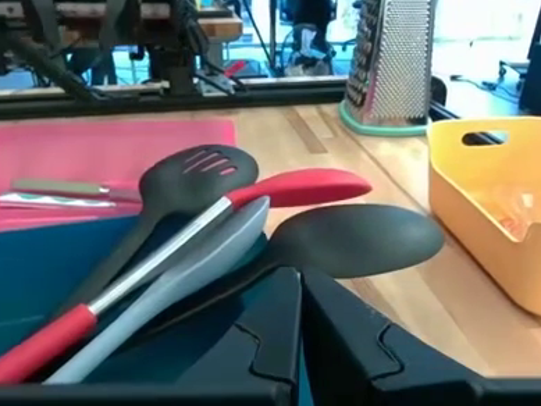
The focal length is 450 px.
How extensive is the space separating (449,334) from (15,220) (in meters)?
0.372

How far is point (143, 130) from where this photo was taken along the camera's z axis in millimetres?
471

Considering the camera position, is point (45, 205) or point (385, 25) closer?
point (45, 205)

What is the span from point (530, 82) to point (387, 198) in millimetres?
3494

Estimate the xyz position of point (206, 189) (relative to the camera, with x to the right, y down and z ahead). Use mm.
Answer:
(-41, -8, 290)

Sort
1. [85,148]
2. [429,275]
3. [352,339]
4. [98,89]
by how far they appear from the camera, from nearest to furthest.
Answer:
1. [352,339]
2. [429,275]
3. [85,148]
4. [98,89]

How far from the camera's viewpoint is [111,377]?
10.15 inches

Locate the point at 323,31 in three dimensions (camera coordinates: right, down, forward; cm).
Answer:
(44.3, -144.2, 385.6)

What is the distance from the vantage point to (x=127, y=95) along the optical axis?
728 millimetres

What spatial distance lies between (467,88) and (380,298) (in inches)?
160.98

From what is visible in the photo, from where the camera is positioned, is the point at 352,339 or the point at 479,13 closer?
the point at 352,339

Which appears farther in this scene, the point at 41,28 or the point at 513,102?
the point at 513,102

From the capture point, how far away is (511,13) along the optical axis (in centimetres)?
402.4

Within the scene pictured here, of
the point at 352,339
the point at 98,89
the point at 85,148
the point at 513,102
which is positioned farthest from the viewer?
the point at 513,102

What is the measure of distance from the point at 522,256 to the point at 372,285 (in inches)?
4.00

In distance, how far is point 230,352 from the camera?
65 mm

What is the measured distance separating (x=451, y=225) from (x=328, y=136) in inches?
10.15

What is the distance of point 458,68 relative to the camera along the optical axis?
4.103 meters

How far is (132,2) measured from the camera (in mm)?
458

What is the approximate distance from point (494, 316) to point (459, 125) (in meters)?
0.179

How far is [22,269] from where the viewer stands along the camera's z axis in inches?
11.50

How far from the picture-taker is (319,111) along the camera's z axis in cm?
71.1

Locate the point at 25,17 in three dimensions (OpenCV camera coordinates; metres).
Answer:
(-0.241, -0.182, 0.445)
